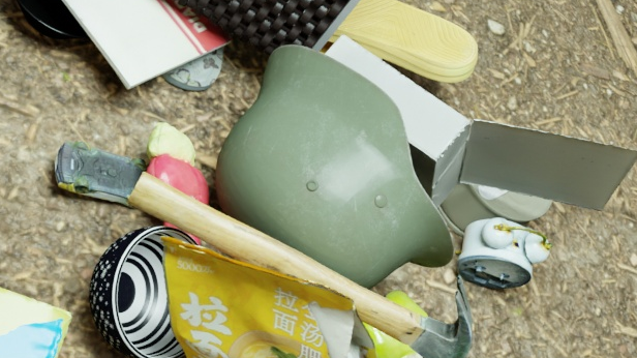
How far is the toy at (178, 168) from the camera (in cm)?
92.1
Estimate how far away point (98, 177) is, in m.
0.897
